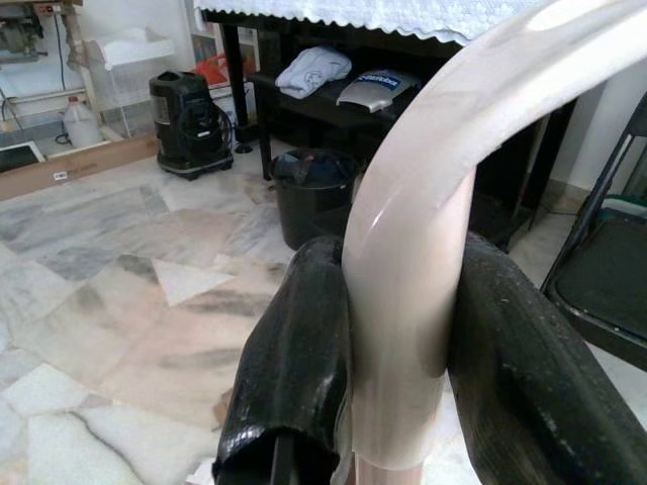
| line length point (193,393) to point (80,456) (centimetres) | 24.0 |
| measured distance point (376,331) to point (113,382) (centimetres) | 107.9 |
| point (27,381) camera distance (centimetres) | 96.6 |
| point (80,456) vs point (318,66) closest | point (80,456) |
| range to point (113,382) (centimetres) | 96.0 |
